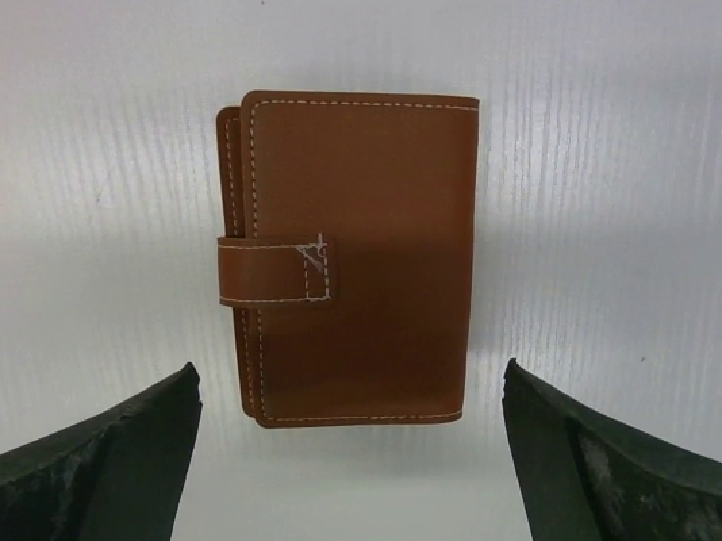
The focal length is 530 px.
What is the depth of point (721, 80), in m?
0.167
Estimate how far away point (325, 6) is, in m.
0.163
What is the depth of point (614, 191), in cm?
17.7
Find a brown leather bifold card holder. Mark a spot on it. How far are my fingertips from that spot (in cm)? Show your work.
Where the fingertips would meet: pixel (349, 381), depth ≈ 14.9 cm
Brown leather bifold card holder: pixel (345, 250), depth ≈ 16.1 cm
Forward = object depth − fingertip depth = 16.1 − 14.9 = 1.2 cm
Right of the fingertips ≈ -0.2 cm
Down from the fingertips ≈ -3.8 cm
Straight-line distance = √(forward² + right² + down²) = √(1.2² + (-0.2)² + (-3.8)²) = 4.0 cm
